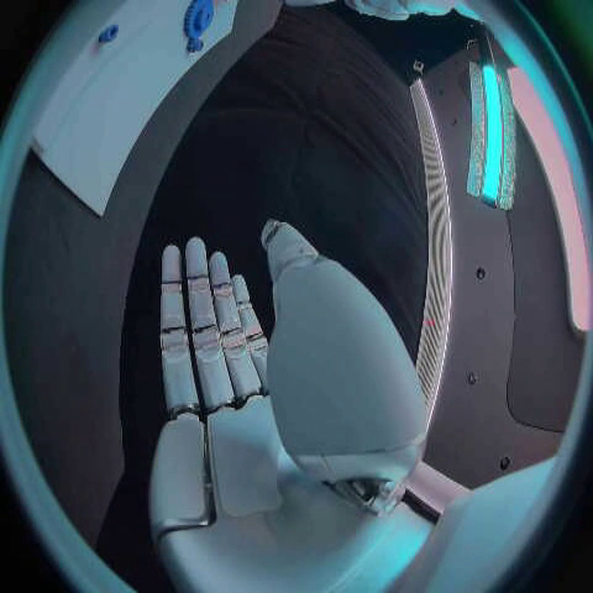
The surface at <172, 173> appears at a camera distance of 24.8 centimetres.
